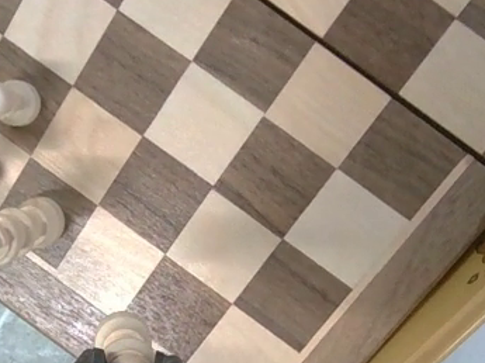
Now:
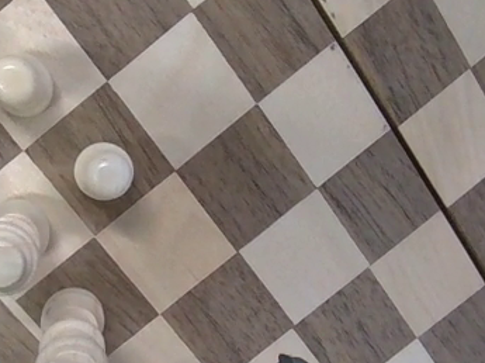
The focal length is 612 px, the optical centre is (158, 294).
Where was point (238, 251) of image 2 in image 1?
[142, 135]
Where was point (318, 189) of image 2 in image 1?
[193, 61]
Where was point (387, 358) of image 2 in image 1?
[312, 194]
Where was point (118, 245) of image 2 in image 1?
[50, 158]
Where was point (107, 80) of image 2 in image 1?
[3, 35]
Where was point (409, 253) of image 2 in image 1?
[299, 91]
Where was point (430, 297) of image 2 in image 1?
[336, 126]
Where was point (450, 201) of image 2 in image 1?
[323, 31]
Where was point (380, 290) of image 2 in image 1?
[282, 133]
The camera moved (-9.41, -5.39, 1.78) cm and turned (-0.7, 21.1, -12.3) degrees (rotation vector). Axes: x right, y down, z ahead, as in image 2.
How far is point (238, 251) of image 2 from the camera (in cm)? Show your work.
In image 1: (142, 135)
Lens distortion: small
With the camera's turn undone = (142, 135) rotated by (0.7, -21.1, 12.3) degrees = (-56, 90)
Disparity in x = -56 - 238 = -294 px
Pixels from centre = -56 - 158 = -214 px
Depth = (focal length · move right - pixels from centre · move ahead) / disparity = (612 · (-9.41) - (-214) · 1.78) / (-294) = (-5758.92 - (-380.92)) / (-294) = -5378 / (-294) = 18.3 cm
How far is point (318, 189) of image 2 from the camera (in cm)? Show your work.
In image 1: (193, 61)
Lens distortion: small
With the camera's turn undone = (193, 61) rotated by (0.7, -21.1, 12.3) degrees = (16, 33)
Disparity in x = 16 - 318 = -302 px
Pixels from centre = 16 - 158 = -142 px
Depth = (focal length · move right - pixels from centre · move ahead) / disparity = (612 · (-9.41) - (-142) · 1.78) / (-302) = (-5758.92 - (-252.76)) / (-302) = -5506.16 / (-302) = 18.2 cm
